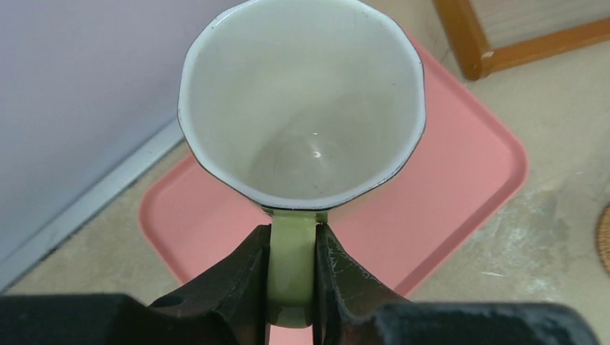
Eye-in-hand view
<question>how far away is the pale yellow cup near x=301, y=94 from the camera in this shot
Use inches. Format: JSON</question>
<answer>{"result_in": 6.1}</answer>
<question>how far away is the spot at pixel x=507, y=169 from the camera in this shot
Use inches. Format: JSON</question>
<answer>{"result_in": 12.3}</answer>
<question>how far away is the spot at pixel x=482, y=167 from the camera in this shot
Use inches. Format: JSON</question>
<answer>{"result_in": 12.4}</answer>
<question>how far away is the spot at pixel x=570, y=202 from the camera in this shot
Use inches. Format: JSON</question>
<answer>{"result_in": 12.1}</answer>
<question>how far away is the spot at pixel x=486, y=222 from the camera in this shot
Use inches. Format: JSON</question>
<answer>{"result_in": 12.2}</answer>
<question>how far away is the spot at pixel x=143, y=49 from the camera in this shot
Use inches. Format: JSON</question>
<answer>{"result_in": 10.6}</answer>
